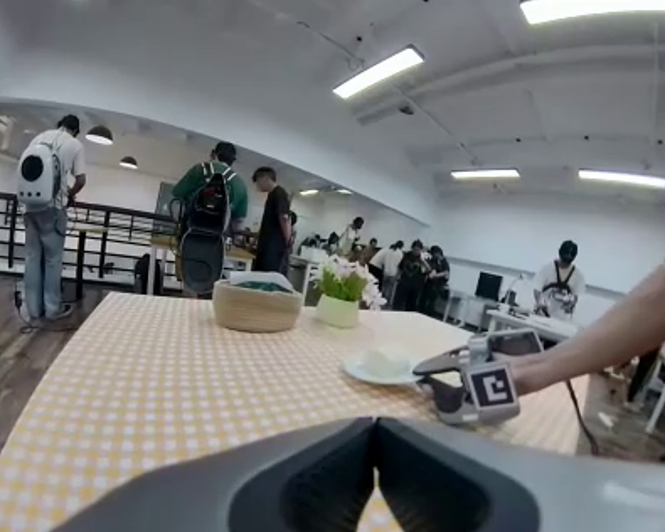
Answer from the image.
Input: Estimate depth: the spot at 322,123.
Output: Around 3.75 meters.
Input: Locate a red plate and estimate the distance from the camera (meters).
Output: There isn't a red plate in this view.
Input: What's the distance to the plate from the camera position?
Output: Around 0.41 meters.
